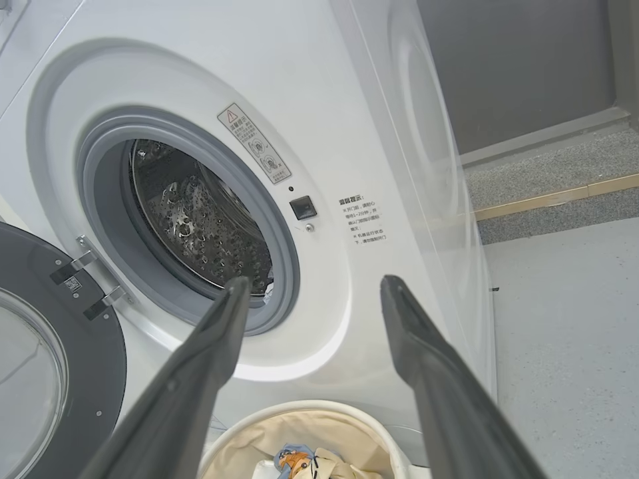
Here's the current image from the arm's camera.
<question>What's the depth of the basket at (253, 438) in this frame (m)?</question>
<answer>0.502 metres</answer>
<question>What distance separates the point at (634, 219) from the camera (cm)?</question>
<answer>79.7 centimetres</answer>
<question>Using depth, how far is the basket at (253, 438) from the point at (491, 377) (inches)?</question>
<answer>15.4 inches</answer>
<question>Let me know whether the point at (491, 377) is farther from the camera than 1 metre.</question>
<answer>no</answer>
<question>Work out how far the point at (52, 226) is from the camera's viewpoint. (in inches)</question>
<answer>19.7 inches</answer>
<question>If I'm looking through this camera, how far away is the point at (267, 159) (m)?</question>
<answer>0.320 metres</answer>
